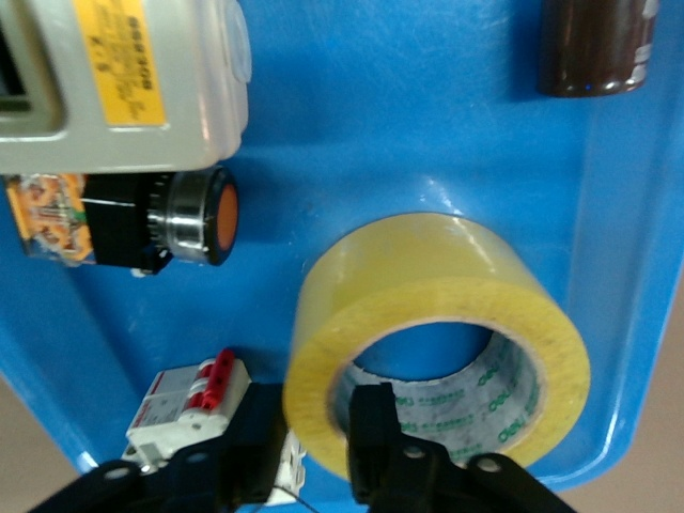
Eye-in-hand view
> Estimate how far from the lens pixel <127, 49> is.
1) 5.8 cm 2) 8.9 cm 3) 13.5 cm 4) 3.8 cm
2
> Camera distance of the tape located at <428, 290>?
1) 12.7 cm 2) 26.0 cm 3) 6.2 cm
1
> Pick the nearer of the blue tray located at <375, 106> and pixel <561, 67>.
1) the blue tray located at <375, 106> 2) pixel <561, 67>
2
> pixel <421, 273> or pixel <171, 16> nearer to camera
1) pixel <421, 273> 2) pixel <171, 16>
2
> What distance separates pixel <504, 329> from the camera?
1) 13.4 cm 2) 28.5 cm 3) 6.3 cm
1
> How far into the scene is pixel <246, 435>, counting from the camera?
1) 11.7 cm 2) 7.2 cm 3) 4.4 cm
1
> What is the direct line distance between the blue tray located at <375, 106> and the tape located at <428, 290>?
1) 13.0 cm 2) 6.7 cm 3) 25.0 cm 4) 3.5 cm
2
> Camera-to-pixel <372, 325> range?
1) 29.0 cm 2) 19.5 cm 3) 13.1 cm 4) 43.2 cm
3
